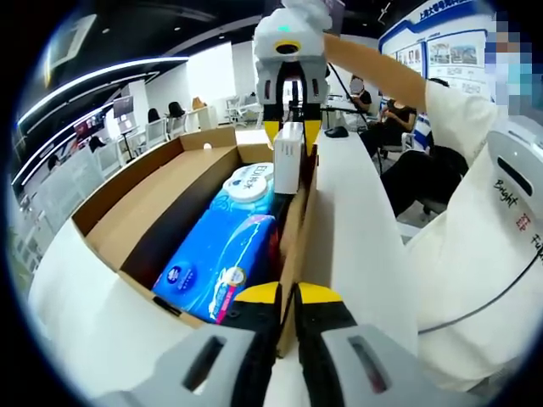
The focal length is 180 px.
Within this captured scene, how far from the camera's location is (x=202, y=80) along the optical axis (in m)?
3.726

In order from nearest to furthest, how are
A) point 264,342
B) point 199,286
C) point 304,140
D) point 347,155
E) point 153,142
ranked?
point 264,342, point 199,286, point 304,140, point 347,155, point 153,142

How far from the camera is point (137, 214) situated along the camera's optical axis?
0.172m

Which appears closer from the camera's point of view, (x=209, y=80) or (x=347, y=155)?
(x=347, y=155)

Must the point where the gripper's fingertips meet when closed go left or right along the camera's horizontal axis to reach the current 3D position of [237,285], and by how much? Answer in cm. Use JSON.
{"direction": "left", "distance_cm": 3.8}

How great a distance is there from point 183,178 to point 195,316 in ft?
0.648

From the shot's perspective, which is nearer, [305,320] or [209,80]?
[305,320]

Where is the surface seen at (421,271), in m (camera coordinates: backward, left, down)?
(-0.183, -0.195, 0.093)

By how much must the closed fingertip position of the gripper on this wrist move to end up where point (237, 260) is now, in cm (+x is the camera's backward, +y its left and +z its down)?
(-3.7, 4.1, 0.2)

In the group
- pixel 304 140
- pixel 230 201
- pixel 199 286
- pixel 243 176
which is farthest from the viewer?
pixel 243 176

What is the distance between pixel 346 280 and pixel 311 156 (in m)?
0.167

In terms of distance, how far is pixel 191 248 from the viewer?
0.564 feet

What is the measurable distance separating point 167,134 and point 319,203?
10.554 feet

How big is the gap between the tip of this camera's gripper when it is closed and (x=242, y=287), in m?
0.046

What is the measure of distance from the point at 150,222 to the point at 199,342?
0.547ft

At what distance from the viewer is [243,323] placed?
0.067m

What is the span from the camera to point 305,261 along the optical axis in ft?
0.732

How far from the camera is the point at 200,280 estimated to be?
0.143m

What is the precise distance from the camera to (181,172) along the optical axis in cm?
26.0

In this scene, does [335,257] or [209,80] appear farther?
[209,80]

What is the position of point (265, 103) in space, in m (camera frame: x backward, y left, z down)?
(-0.193, 0.022, -0.127)

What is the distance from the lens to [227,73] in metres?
3.655

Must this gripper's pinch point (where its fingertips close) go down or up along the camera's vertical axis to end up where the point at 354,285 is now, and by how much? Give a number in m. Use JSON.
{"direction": "down", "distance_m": 0.045}

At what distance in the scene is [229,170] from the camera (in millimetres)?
312

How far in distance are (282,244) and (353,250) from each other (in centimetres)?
9.9

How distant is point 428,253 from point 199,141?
0.474 m

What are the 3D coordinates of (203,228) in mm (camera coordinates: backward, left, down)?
(-198, 96, 27)
